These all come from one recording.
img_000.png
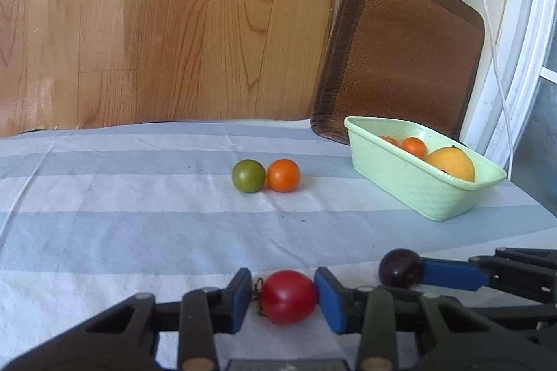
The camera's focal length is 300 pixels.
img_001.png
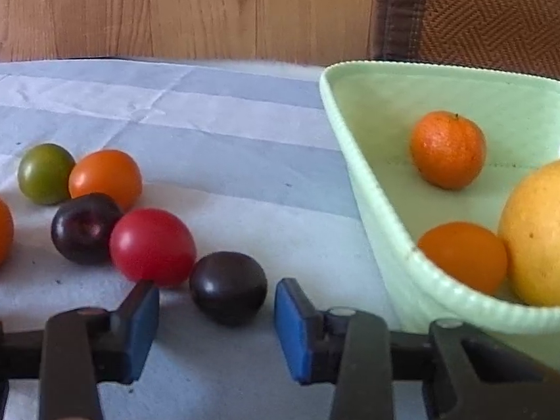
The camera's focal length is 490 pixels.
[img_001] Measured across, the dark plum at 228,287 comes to 0.026 metres.
